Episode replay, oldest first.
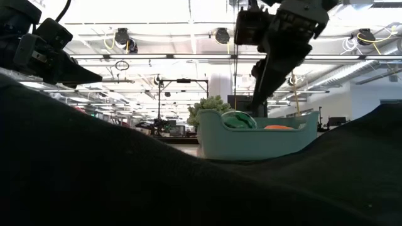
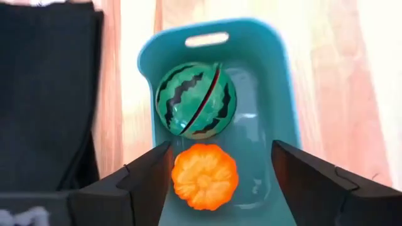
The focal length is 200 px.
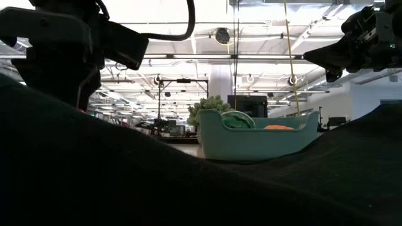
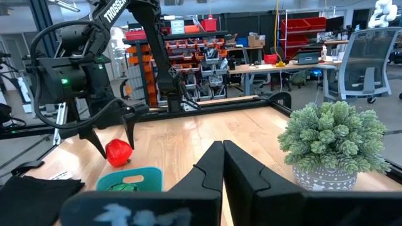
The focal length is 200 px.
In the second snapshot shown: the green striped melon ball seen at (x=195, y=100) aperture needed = 0.057 meters
